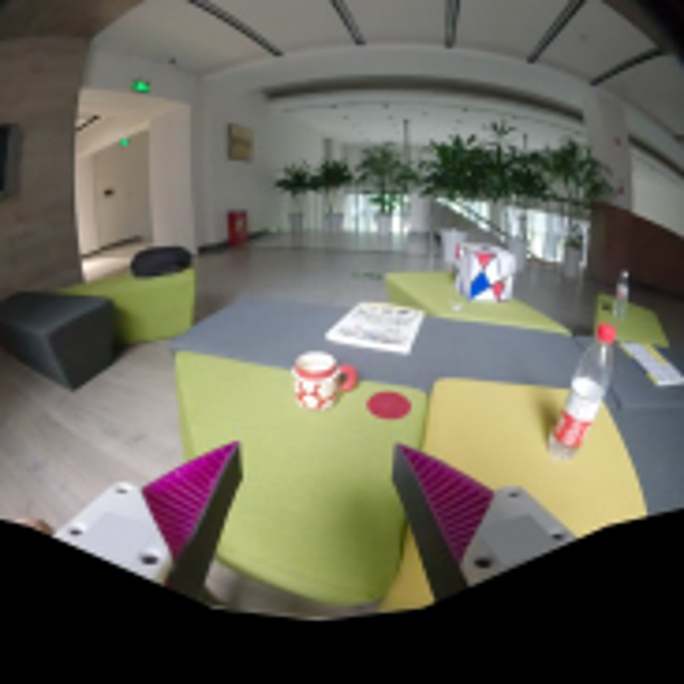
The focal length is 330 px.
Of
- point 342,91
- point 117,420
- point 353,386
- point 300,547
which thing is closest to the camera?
point 300,547

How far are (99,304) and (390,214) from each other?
5.56m

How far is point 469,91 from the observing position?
426.5 cm

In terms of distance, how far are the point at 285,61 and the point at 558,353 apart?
504.6cm

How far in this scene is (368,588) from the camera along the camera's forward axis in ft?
1.02

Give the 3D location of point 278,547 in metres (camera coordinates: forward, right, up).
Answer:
(0.364, -0.078, -0.274)

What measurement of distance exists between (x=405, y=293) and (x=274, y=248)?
3.94m

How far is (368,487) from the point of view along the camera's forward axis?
1.544 feet

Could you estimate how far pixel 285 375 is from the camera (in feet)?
2.54

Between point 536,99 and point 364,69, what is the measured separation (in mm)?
3142

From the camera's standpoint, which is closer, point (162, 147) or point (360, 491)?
point (360, 491)

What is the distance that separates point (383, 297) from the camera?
107.21 inches

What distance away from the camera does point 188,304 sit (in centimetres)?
181.2

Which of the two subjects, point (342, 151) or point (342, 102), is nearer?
point (342, 102)

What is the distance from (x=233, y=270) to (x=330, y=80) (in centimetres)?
393.3

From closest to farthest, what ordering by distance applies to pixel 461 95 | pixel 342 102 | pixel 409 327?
pixel 409 327, pixel 461 95, pixel 342 102

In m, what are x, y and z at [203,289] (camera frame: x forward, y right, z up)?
(2.919, -1.323, 0.496)

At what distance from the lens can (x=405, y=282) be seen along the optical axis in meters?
1.57

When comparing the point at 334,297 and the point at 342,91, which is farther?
the point at 342,91

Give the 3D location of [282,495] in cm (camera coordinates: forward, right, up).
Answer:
(45.2, -8.6, -23.3)

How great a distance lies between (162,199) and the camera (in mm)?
4175

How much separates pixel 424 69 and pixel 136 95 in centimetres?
417.9

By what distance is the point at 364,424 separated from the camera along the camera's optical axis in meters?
0.61
